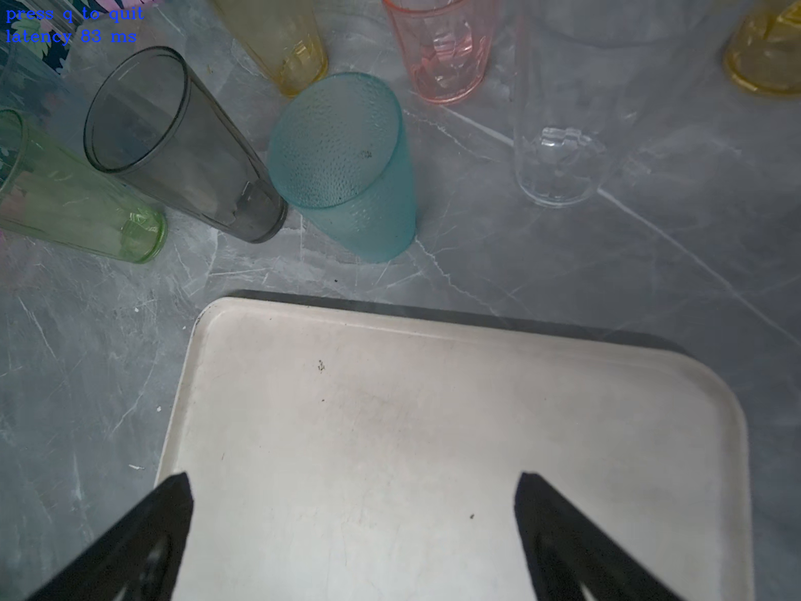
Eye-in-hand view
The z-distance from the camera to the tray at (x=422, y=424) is 24.4 cm.
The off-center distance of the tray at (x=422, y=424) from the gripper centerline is 5.3 cm to the right.
